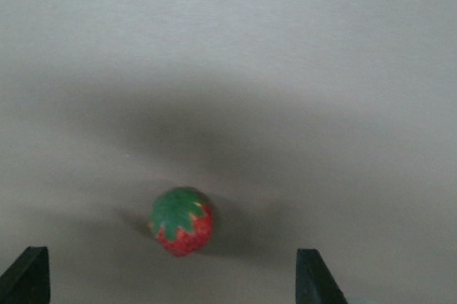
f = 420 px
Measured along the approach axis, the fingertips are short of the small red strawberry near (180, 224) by 3.9 cm.
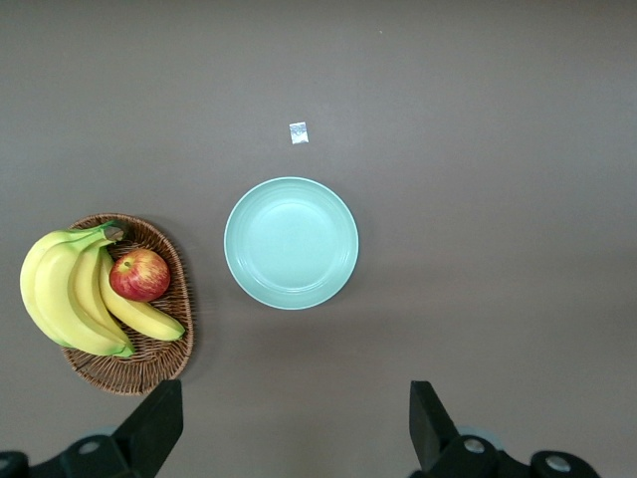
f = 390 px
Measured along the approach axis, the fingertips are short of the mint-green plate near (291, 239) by 42.9 cm.
